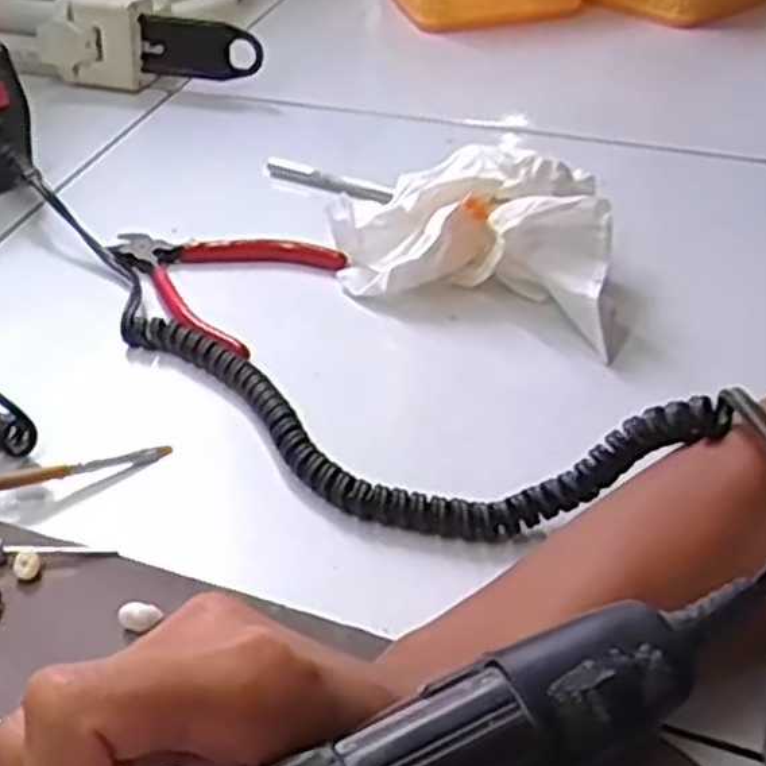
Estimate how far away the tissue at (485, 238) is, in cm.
48.3
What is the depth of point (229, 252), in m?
0.503
